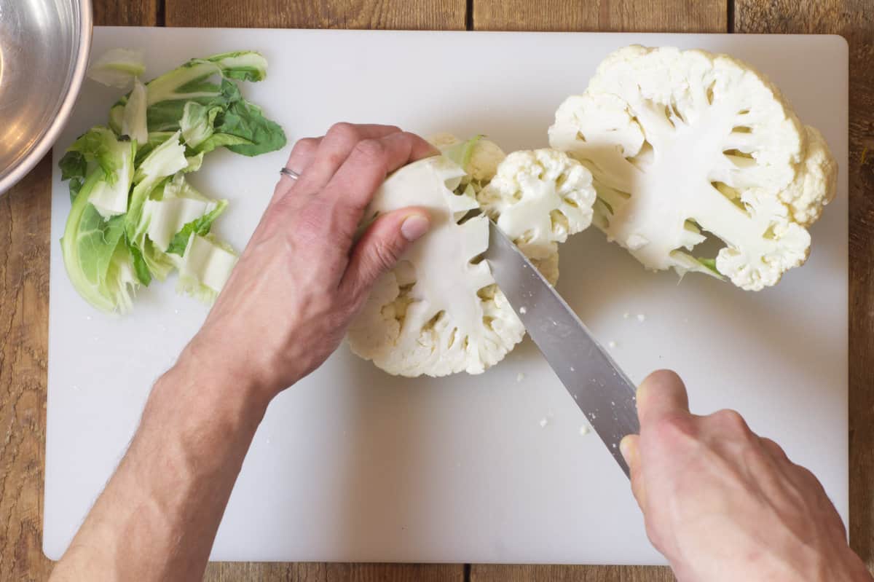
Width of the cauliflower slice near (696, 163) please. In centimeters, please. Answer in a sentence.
Edge to edge, the cauliflower slice near (696, 163) spans 14.7 cm.
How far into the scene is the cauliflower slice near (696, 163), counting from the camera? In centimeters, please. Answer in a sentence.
The camera is separated from the cauliflower slice near (696, 163) by 64.6 cm.
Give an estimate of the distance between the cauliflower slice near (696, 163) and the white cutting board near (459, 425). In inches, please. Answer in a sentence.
Between the cauliflower slice near (696, 163) and the white cutting board near (459, 425), the distance is 7.9 in.
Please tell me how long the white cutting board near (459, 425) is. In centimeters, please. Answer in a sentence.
The actual length of the white cutting board near (459, 425) is close to 46.6 cm.
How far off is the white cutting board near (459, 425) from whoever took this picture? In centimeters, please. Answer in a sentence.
Looking through the camera, the white cutting board near (459, 425) is about 69.2 cm away.
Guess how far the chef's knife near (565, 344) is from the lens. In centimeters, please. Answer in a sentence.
From the lens, the chef's knife near (565, 344) is about 63.4 cm away.
